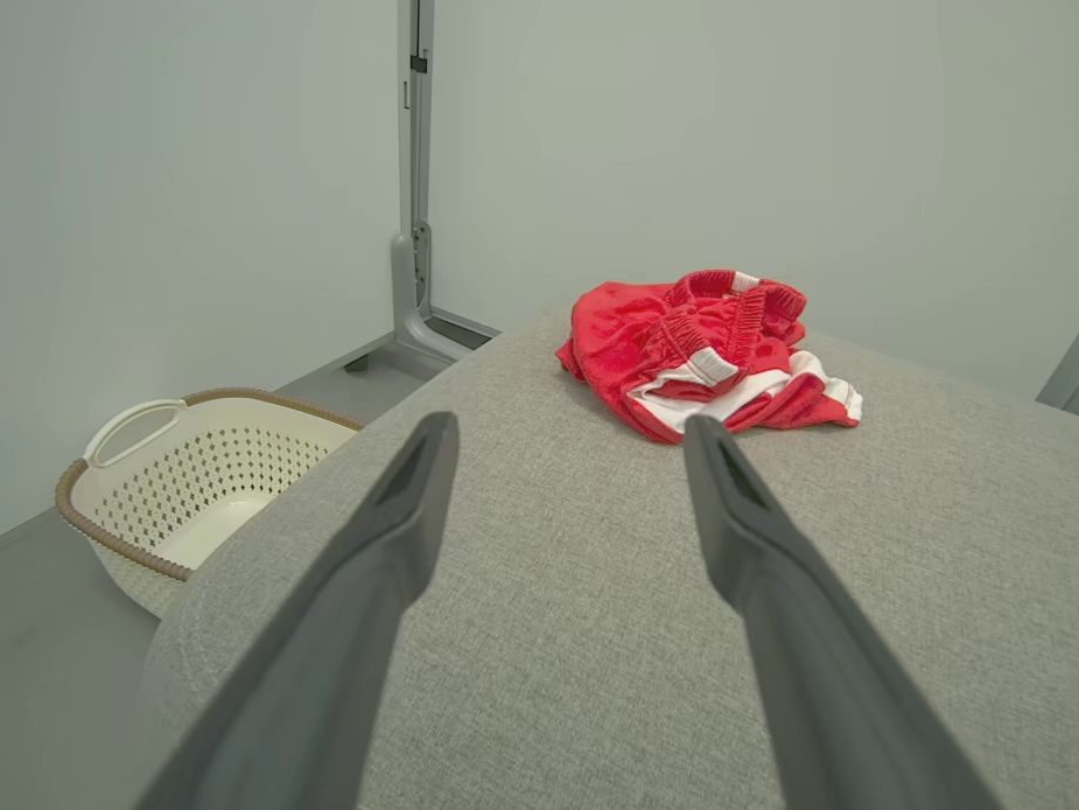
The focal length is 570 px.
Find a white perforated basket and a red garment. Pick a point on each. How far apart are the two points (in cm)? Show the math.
White perforated basket: at (156, 500), depth ≈ 64.9 cm
Red garment: at (679, 351), depth ≈ 31.9 cm
Gap in the image plane ≈ 54.9 cm
Depth gap = 64.9 − 31.9 = 33.0 cm
Total distance = √(gap in the image plane² + depth gap²) = √(54.9² + 33.0²) = 64.1 cm
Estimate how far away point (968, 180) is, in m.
0.652
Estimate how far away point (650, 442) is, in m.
0.327
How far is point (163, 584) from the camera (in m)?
0.495
